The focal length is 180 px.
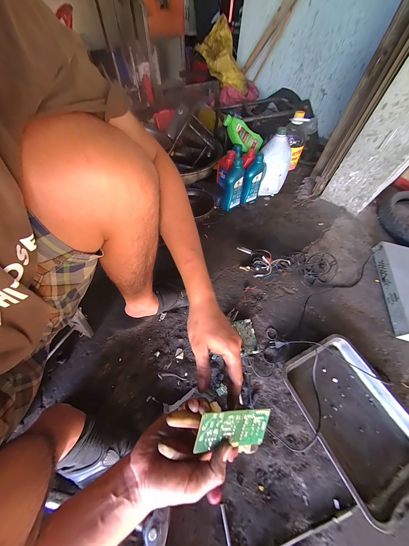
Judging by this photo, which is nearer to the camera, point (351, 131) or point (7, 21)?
point (7, 21)

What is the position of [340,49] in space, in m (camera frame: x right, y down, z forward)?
(0.801, -1.312, 1.060)

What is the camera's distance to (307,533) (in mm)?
392

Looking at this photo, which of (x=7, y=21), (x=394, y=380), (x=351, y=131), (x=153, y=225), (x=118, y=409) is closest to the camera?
(x=7, y=21)

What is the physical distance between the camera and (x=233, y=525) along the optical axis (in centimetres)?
39.8

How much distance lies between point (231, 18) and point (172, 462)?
254.9cm

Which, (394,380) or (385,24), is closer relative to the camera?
(394,380)

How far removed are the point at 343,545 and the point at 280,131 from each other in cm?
136.6

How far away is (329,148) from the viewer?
3.252 feet

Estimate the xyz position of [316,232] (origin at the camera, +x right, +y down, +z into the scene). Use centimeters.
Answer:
(54.7, -19.8, 88.1)

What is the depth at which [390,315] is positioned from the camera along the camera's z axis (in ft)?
2.20

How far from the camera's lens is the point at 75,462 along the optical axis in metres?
0.38

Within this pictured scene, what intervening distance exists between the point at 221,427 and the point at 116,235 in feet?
0.96

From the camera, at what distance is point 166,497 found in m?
0.22

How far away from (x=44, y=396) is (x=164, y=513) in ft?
1.33

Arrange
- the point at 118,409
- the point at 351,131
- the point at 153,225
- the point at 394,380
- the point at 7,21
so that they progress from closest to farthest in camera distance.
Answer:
the point at 7,21, the point at 153,225, the point at 118,409, the point at 394,380, the point at 351,131

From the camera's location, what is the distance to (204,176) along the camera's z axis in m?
1.05

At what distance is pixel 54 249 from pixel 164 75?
2.27 m

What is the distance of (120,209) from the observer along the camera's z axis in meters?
0.21

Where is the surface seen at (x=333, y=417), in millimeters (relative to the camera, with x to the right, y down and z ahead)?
(364, 408, 508)

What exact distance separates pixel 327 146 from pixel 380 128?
0.963 ft

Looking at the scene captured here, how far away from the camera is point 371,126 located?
0.76 metres

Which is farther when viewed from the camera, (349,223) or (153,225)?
(349,223)
